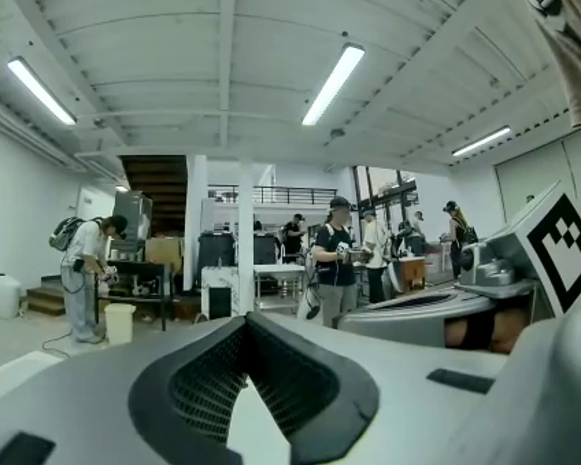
Which is further into the scene, point [430, 137] or point [299, 37]? Answer in JSON.
Answer:
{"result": "point [430, 137]"}
Which one is closer to the lens, point [310, 141] or point [155, 251], in this image? Answer in JSON.
Answer:
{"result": "point [155, 251]"}
Does the camera see point [310, 172] from a shorter distance than point [430, 100]? Answer in JSON.
Answer:
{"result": false}
So how far is point [425, 220] from point [299, 37] in centimetres? Answer in JSON.
Answer:
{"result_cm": 581}
From where this photo was taken, how far away is point [425, 220] in centimetres? Answer in JSON.
Answer:
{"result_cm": 563}
How far are point [310, 172] and point [155, 251] from each other in centimetres? Answer in JSON.
Answer:
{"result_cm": 404}
I need the actual distance from point [430, 137] to point [310, 141], not the on-screen one. Report lengths in centimetres. Answer in JSON.
Answer:
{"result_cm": 236}
